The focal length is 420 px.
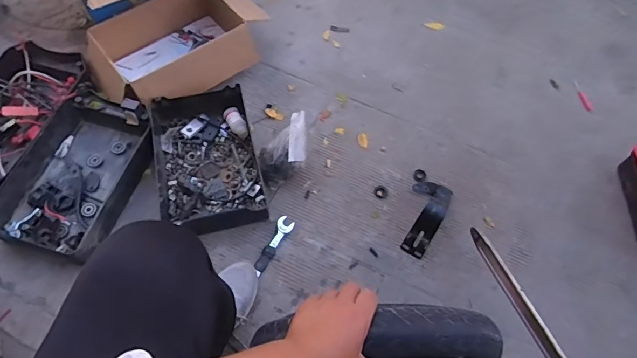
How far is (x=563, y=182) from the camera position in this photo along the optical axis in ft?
3.176

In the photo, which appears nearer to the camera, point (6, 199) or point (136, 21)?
point (6, 199)

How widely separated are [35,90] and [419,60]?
0.997m

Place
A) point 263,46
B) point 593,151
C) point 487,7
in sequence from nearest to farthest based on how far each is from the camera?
point 593,151 < point 263,46 < point 487,7

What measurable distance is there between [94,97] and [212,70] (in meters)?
0.279

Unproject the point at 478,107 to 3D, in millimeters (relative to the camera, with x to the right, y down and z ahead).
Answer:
(414, -184, 1078)

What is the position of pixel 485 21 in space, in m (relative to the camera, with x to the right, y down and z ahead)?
(0.503, -0.473, 1.260)

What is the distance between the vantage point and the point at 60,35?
45.80 inches

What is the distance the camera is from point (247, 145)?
97.5 centimetres

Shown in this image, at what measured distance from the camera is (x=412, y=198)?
0.939 meters

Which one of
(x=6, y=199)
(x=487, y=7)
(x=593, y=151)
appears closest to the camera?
(x=6, y=199)

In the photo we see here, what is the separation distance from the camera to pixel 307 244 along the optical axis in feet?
2.925

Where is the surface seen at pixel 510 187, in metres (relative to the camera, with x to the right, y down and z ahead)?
(0.444, 0.019, 0.967)

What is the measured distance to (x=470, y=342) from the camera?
1.580 feet

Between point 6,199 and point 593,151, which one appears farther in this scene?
point 593,151

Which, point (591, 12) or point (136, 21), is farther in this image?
point (591, 12)

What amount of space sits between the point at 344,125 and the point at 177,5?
549 mm

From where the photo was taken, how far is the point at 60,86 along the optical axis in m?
1.015

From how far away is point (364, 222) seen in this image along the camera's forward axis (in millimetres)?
917

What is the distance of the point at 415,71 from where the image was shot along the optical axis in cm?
114.3

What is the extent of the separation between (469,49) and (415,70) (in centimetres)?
17.3

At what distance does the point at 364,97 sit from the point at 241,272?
1.802ft

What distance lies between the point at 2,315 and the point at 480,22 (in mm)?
1387
